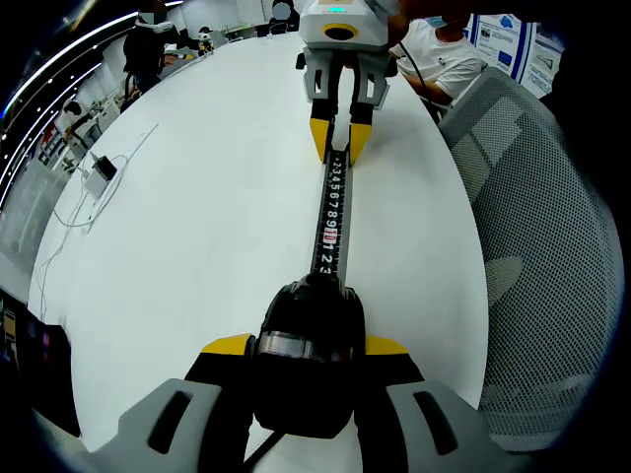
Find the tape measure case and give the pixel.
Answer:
(308, 340)

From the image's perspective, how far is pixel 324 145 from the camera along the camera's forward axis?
0.204 metres

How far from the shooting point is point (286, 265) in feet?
0.568

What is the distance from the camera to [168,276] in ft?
0.566

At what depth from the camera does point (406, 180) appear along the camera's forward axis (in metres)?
0.207

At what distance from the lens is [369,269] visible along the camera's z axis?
16.7 cm

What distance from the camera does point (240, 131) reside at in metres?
0.269

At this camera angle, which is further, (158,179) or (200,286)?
(158,179)

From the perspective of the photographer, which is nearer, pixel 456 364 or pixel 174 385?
pixel 174 385

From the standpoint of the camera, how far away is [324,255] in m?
0.174

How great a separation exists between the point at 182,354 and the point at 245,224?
0.138 m

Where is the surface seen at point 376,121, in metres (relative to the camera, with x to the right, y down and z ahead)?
(0.095, -0.175, 0.260)

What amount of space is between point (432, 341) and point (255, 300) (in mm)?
152

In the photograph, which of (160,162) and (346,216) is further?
(160,162)

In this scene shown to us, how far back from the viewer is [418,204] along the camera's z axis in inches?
7.58

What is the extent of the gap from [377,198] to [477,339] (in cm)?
17.5

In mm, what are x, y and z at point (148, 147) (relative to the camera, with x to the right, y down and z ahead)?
(-335, -192, 299)

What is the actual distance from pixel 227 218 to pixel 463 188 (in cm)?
27.5
